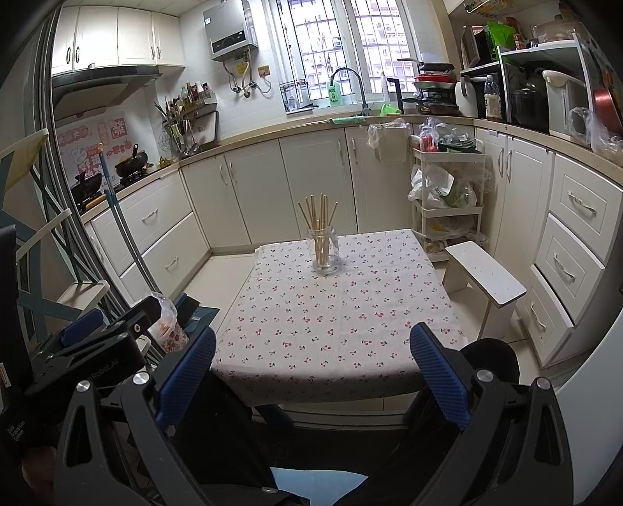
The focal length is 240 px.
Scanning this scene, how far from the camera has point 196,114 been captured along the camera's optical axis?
1.533 m

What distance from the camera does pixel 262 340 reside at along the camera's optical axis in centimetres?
48.4

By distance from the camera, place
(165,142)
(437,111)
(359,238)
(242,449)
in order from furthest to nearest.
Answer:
(165,142), (437,111), (359,238), (242,449)

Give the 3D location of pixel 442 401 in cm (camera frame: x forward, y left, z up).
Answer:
(7.7, -5.4, -5.9)

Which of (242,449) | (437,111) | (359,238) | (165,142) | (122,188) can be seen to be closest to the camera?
(242,449)

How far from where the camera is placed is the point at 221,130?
1.709 meters

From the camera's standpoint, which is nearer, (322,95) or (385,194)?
(385,194)

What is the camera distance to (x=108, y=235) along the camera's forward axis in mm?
874

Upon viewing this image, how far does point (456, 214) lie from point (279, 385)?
3.657 ft

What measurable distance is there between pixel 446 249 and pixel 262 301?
2.546 ft

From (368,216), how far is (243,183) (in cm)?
81.1

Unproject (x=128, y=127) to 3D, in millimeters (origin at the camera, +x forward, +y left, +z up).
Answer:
(1306, 1541, 1112)

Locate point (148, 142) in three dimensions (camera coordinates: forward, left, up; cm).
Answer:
(157.2, 148.1, 106.5)

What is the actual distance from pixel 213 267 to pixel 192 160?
0.784 m

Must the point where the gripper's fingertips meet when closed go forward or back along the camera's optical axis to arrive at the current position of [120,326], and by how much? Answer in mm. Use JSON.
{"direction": "back", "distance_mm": 25}

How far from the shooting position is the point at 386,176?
1.240 metres

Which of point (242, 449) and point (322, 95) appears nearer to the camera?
point (242, 449)

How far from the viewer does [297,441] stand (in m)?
0.625

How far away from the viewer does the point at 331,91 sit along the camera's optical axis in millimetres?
1458

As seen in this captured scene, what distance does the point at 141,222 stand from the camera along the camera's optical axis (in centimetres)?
109.9

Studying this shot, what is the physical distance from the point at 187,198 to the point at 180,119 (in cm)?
76.6

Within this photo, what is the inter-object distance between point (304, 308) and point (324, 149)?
0.991 m

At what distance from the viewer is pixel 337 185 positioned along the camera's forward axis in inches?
52.70

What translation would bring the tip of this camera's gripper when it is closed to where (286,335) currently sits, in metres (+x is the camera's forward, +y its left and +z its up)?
(0.361, 0.058, -0.121)

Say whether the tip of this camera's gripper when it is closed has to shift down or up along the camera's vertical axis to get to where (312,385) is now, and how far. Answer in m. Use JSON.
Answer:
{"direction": "down", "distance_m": 0.191}

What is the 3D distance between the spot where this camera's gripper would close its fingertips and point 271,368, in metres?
0.344

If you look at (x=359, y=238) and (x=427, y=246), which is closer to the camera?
(x=359, y=238)
